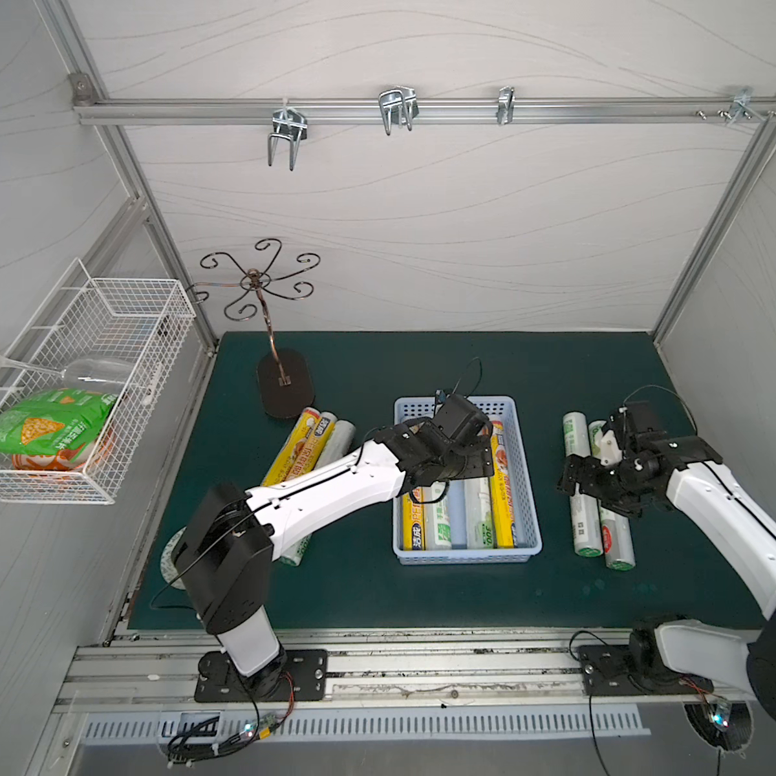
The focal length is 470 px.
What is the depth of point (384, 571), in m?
0.860
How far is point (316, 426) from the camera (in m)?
1.014
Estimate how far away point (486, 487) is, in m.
0.927
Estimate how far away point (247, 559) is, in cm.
42.2
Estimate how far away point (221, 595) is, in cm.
44.1
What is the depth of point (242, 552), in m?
0.435
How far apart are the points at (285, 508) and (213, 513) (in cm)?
6.8
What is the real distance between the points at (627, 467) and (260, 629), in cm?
53.6
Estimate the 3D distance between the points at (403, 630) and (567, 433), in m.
0.511
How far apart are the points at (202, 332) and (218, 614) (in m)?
0.912
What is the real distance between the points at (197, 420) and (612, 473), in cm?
86.7
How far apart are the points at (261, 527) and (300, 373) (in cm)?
70.7
